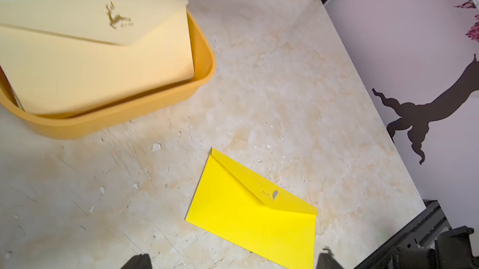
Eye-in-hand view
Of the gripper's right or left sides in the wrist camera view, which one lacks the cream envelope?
right

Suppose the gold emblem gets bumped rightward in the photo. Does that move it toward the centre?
yes

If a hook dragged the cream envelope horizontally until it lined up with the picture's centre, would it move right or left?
right

